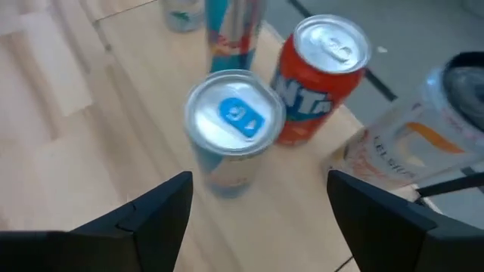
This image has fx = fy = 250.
What is the depth gap between the gripper fingertips and the orange can @ (321, 75), along the approach direction only (cm)? Reply in plain English. Answer: It's 7.6 cm.
Where does the white can @ (424, 143) lie vertically with respect to the gripper's line of approach, according to the wrist camera (cm)? Reply in plain English. Answer: Shift 0.3 cm up to line up.
The orange can @ (321, 75) left of the gripper? Answer: No.
For alignment with the white can @ (424, 143), would you move the gripper left or right? Reply in plain English. Answer: Right!
